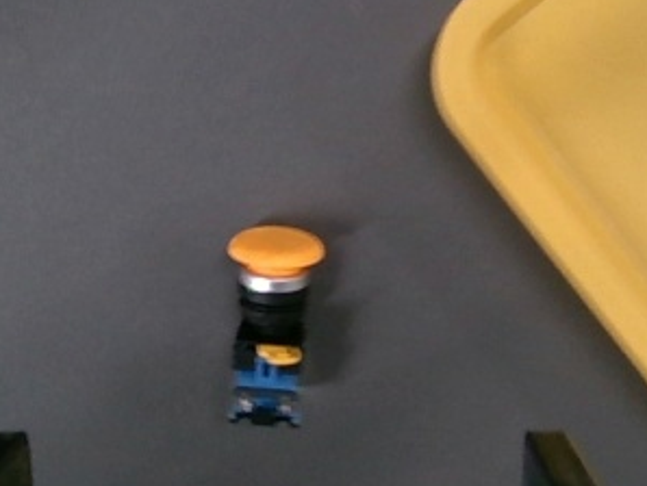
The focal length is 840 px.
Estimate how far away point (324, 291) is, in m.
0.37
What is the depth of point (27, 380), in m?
0.39
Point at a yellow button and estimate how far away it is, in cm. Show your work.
Pixel: (274, 250)
Endpoints: (229, 251), (324, 251)
Apparent size = 324 − 229 = 95 px
Physical size ≈ 3.9 cm
Depth = focal length × physical size ÷ apparent size = 840 × 3.9 ÷ 95 = 34.5 cm
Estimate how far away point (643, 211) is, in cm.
35.6
